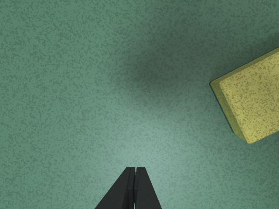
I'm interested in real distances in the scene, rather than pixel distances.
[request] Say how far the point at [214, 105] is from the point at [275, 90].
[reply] 0.061 m
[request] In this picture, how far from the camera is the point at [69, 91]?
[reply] 0.219 m
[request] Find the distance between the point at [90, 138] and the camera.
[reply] 0.223 m
